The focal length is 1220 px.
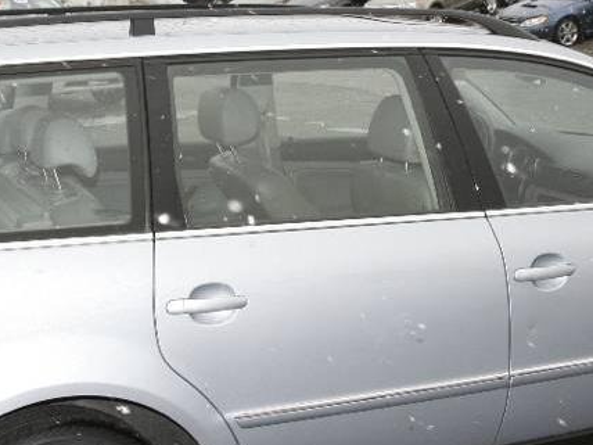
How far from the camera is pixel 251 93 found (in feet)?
12.2

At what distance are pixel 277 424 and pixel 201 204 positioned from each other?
2.11ft

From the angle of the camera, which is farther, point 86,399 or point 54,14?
point 54,14

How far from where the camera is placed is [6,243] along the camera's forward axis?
3141mm

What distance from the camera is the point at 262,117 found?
378 centimetres

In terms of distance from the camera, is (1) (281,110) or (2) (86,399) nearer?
(2) (86,399)

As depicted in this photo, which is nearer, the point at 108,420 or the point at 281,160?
the point at 108,420

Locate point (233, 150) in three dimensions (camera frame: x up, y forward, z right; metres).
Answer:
(0.21, 3.64, -0.19)

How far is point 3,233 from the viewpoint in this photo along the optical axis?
316 cm

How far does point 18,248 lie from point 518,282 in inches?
57.2

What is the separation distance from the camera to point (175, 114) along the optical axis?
11.1 feet

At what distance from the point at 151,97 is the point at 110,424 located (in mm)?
906

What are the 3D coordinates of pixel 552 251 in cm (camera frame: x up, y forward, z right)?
(-9, 366, 77)

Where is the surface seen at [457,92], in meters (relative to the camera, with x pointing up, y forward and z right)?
(0.40, 3.76, 0.49)

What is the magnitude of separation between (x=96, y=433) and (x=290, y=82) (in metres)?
1.25

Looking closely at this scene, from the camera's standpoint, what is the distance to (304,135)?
395cm

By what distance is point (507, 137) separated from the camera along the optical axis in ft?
13.9

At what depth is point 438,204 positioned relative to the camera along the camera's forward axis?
3.62 metres

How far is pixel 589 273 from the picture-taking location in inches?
146

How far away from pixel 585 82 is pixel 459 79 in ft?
1.33

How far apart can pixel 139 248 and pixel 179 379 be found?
0.36 meters
